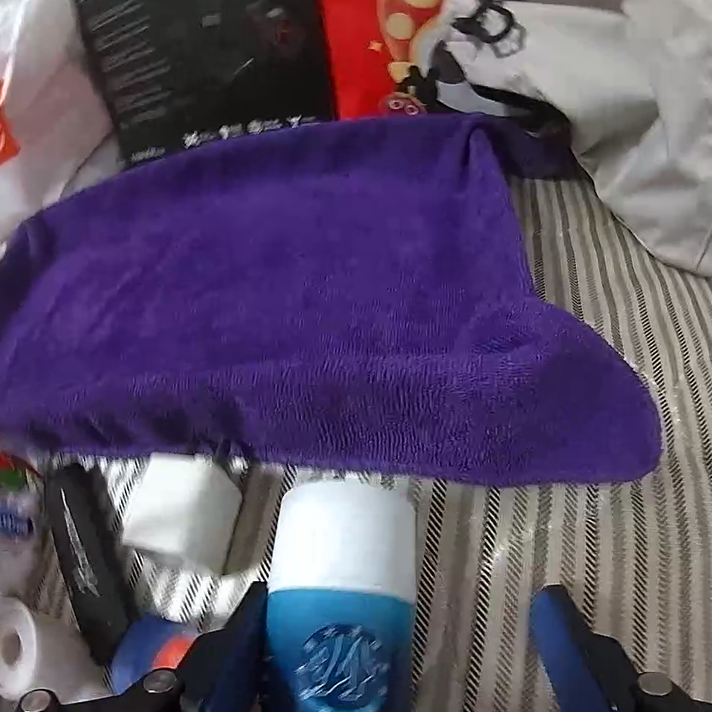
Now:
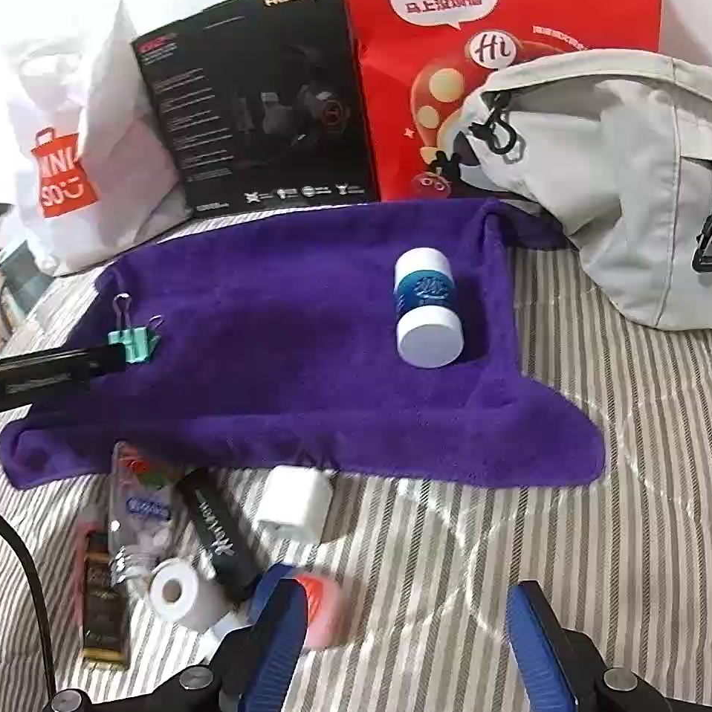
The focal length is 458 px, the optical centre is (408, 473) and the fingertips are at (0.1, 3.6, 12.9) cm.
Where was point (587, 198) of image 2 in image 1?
[608, 102]
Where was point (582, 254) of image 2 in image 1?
[597, 178]
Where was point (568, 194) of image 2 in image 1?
[585, 93]
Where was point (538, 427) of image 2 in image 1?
[569, 384]
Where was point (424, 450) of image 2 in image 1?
[383, 423]
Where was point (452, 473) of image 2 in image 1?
[430, 463]
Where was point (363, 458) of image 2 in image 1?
[286, 441]
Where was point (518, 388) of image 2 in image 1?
[537, 321]
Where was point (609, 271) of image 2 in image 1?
[637, 196]
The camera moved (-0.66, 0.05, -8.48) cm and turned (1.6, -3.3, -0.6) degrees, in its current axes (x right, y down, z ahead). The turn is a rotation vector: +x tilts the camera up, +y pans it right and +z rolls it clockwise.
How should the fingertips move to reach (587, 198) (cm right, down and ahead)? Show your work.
Same point in image 1: (608, 102)
Lens distortion: too large to triangulate
Depth: about 22.3 cm
Right of the camera: about 10.7 cm
Down from the camera: about -16.4 cm
From the fingertips = (right, down, depth) - fingertips = (10.7, -16.4, 22.3) - (0.1, 3.6, 12.9) = (10.6, -20.0, 9.4) cm
Would closing now pinch that exact spot? no
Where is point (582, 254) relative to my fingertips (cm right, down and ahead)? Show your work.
Same point in image 1: (597, 178)
Lens distortion: too large to triangulate
Depth: about 27.4 cm
Right of the camera: about 12.0 cm
Down from the camera: about -15.1 cm
From the fingertips = (right, down, depth) - fingertips = (12.0, -15.1, 27.4) - (0.1, 3.6, 12.9) = (11.9, -18.7, 14.5) cm
Would closing now pinch that exact spot? no
